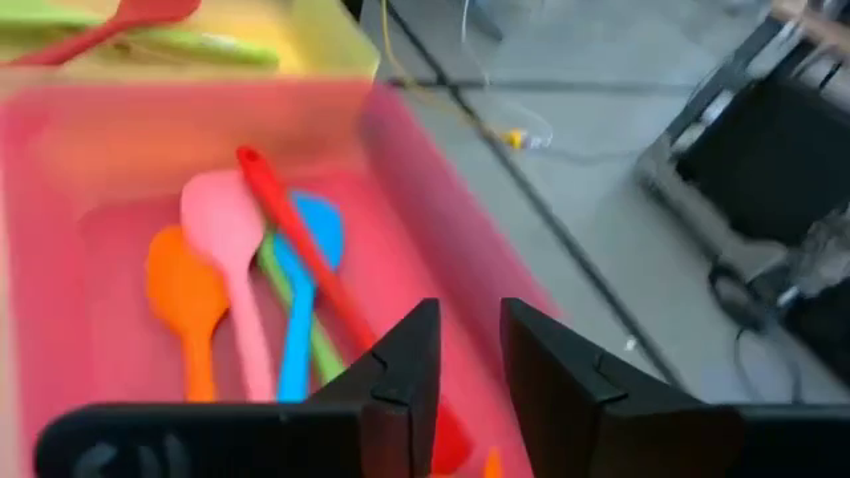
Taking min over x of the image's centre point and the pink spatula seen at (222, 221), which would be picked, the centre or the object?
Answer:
The object
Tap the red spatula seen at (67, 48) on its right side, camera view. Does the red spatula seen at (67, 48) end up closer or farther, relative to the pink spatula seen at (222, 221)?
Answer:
Farther
